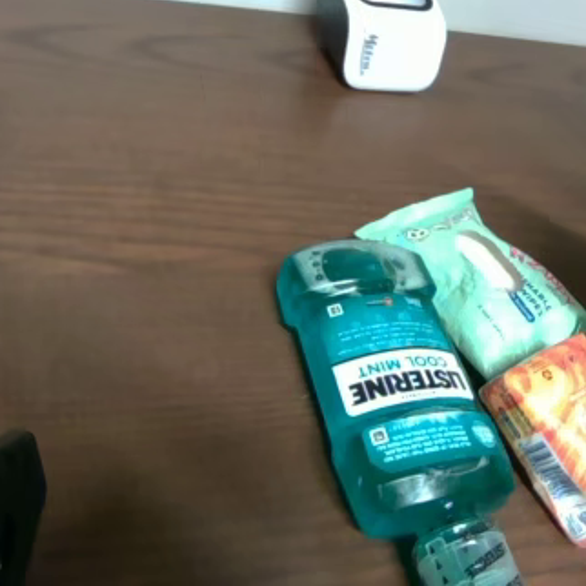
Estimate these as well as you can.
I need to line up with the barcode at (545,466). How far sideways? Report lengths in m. 0.092 m to the right, approximately.
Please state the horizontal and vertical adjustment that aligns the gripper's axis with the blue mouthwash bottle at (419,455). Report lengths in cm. You'd move 3.6 cm to the right and 8.4 cm down.
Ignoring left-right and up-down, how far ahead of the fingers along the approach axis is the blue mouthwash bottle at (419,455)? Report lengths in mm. Approx. 89 mm.
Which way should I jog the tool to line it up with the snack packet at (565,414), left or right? Right!
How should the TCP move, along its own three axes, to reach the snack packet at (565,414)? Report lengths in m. In the tool frame, the offset from the fingertips to the snack packet at (565,414) is 0.099 m to the right, 0.089 m down and 0.116 m forward.
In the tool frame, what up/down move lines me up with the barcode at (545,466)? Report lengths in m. The up/down move of the end effector in its own frame that lines it up with the barcode at (545,466) is 0.109 m down.
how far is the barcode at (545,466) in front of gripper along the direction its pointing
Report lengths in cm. The barcode at (545,466) is 10.7 cm ahead.
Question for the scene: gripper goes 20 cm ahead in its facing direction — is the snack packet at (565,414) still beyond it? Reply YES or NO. NO
